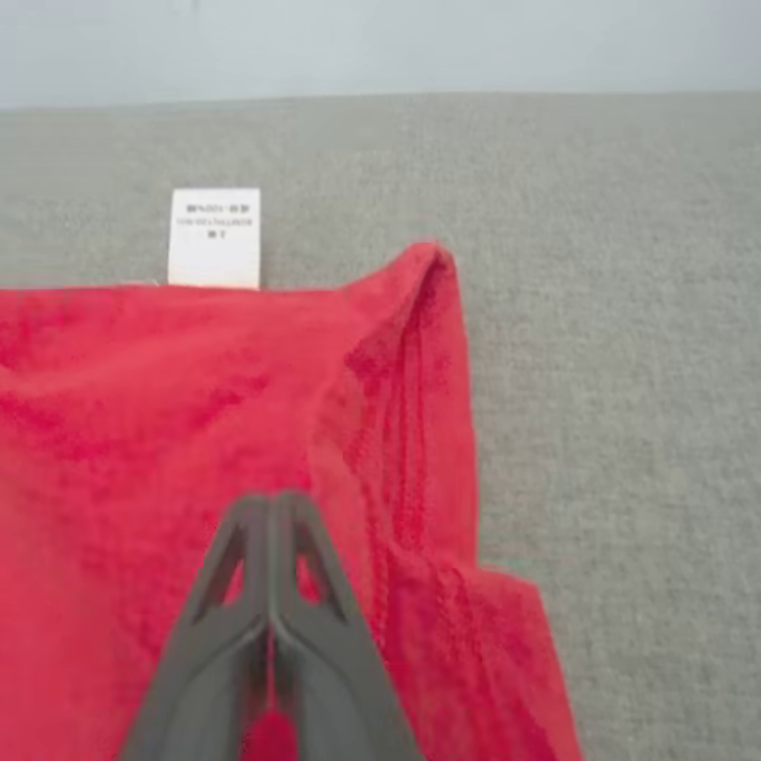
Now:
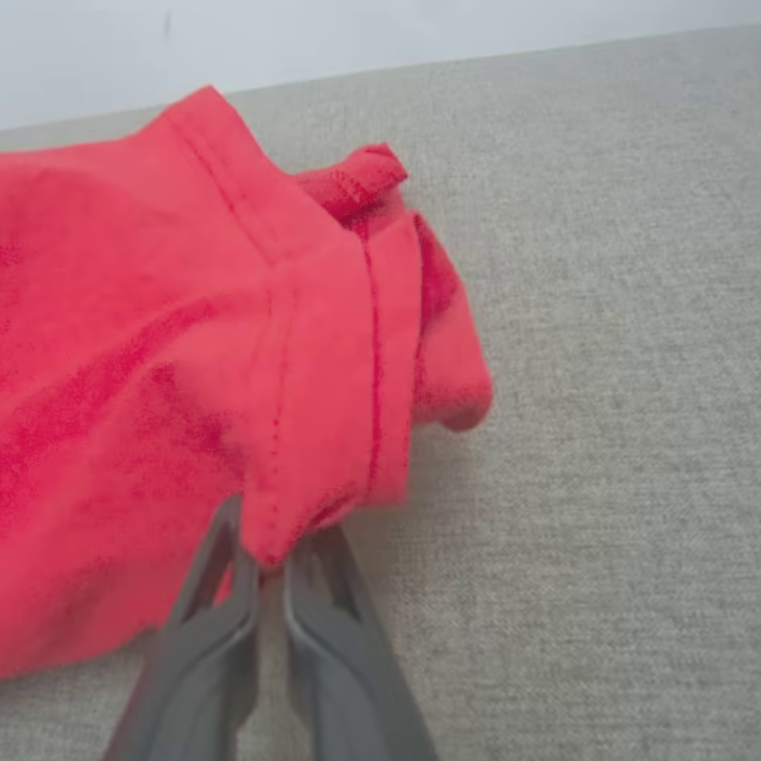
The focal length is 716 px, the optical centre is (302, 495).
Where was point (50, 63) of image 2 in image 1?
[64, 19]
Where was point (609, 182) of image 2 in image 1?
[702, 331]
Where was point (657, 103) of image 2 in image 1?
[756, 216]
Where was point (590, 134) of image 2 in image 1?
[680, 251]
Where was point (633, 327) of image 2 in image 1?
[727, 561]
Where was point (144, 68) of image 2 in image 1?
[169, 38]
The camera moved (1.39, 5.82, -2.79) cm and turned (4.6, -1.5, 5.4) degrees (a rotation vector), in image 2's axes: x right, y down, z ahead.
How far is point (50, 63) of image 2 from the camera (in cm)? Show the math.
In image 1: (64, 19)
Lens distortion: small
Without the rotation = (64, 19) rotated by (-4.6, 1.5, -5.4) degrees = (57, 123)
Parallax in y = 123 - 63 = 60 px
Pixels from centre = 123 - 495 = -372 px
Depth = (focal length * move down - pixels from centre * move ahead) / parallax = (716 * 5.82 - (-372) * (-2.79)) / 60 = (4167.12 - 1037.88) / 60 = 3129.24 / 60 = 52.2 cm
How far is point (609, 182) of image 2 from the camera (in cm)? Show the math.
In image 1: (702, 331)
Lens distortion: small
Without the rotation = (702, 331) rotated by (-4.6, 1.5, -5.4) degrees = (705, 351)
Parallax in y = 351 - 182 = 169 px
Pixels from centre = 351 - 495 = -144 px
Depth = (focal length * move down - pixels from centre * move ahead) / parallax = (716 * 5.82 - (-144) * (-2.79)) / 169 = (4167.12 - 401.76) / 169 = 3765.36 / 169 = 22.3 cm
